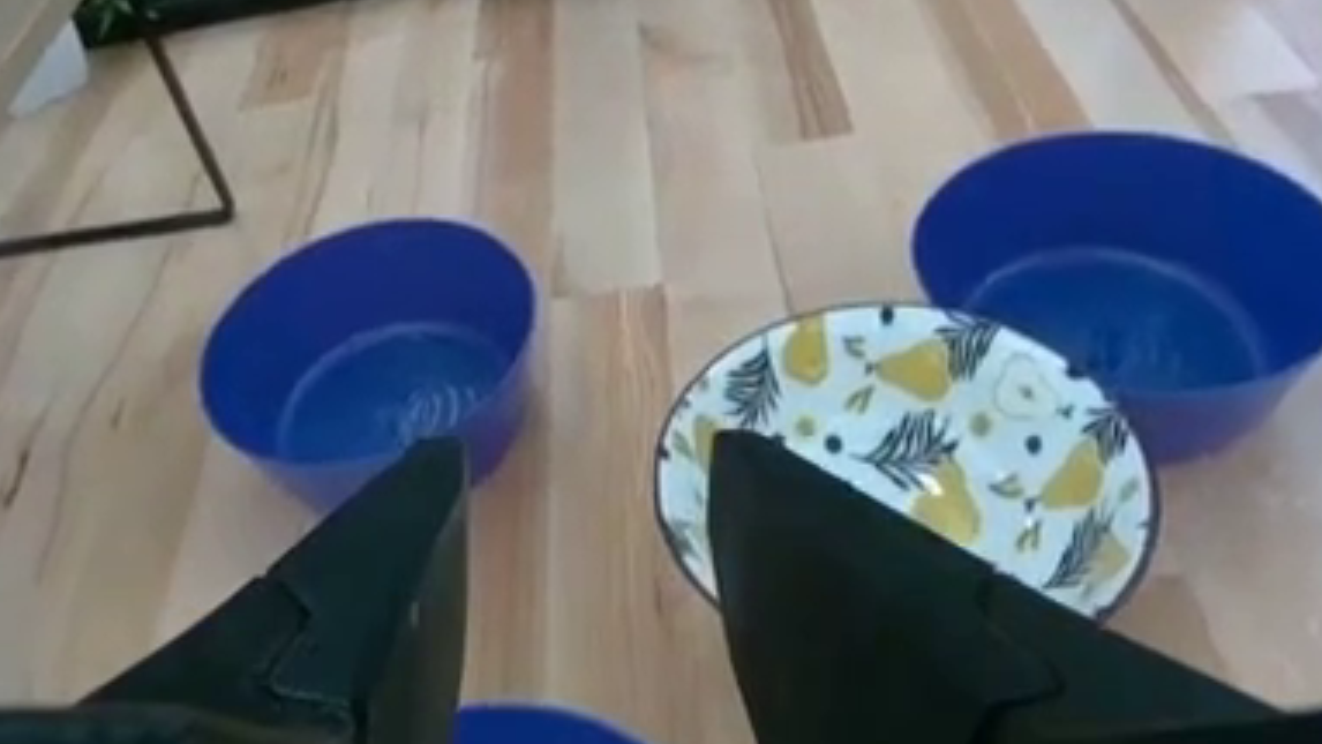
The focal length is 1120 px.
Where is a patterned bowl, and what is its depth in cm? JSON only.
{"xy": [915, 399], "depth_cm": 33.7}
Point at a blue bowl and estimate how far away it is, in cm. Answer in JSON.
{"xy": [1129, 243], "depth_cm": 39.3}
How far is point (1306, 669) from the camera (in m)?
0.286
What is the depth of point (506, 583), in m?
0.359
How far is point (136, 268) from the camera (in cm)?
53.4
